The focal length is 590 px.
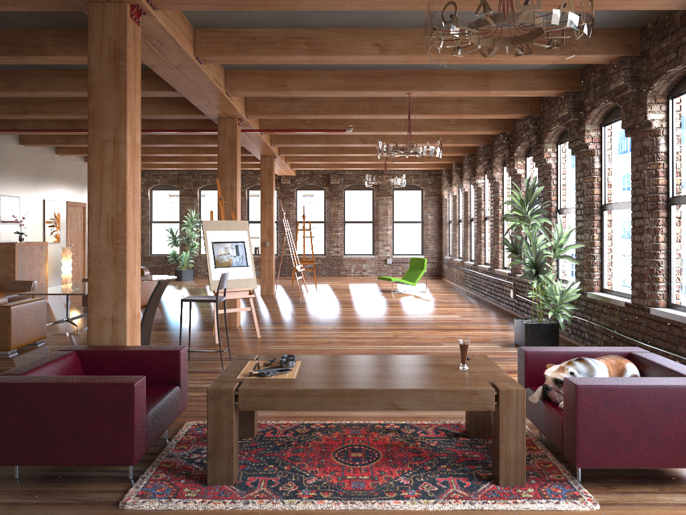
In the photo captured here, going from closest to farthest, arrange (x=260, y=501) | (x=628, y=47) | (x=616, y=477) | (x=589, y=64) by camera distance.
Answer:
1. (x=260, y=501)
2. (x=616, y=477)
3. (x=628, y=47)
4. (x=589, y=64)

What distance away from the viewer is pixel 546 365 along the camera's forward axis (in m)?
3.71

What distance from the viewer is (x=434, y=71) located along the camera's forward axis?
724 cm

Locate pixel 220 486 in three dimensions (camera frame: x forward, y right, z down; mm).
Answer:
(3245, -672, 1401)

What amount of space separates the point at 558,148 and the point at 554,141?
12 cm

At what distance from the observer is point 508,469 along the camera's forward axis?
3247 millimetres

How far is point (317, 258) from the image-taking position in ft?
58.9

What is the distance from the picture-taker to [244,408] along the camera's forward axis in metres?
3.25

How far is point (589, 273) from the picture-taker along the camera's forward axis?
7.18m

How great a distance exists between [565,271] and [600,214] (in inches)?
56.1

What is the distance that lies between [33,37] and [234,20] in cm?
202

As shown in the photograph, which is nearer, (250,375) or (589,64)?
(250,375)

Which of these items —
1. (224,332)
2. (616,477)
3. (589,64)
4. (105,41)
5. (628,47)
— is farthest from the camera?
(224,332)

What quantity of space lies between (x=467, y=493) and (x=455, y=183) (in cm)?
1324

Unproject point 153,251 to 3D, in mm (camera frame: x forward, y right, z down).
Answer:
(18130, -5802, 664)

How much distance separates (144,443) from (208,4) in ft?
10.2

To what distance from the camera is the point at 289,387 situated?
3271 millimetres

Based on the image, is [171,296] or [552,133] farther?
[171,296]

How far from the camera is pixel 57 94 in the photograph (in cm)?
739

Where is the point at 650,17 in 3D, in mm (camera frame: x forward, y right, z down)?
(5492, 2843, -1963)

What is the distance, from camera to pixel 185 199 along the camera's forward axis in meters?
18.0

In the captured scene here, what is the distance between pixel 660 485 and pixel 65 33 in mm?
6108
